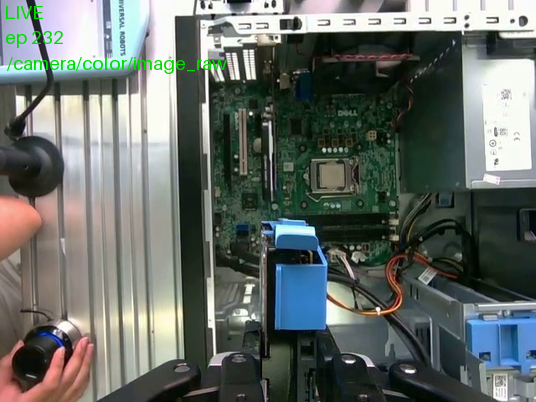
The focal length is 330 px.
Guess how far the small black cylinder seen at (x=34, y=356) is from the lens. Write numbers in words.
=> Forty centimetres
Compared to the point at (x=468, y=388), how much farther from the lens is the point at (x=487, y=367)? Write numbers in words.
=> Twenty centimetres
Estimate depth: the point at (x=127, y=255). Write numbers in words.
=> Forty-five centimetres
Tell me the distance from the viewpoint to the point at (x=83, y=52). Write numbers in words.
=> Forty-two centimetres
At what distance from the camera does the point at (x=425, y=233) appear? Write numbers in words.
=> Forty-four centimetres
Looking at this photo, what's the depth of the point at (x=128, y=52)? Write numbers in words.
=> Forty-one centimetres
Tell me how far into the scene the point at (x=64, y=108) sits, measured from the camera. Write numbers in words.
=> Forty-five centimetres
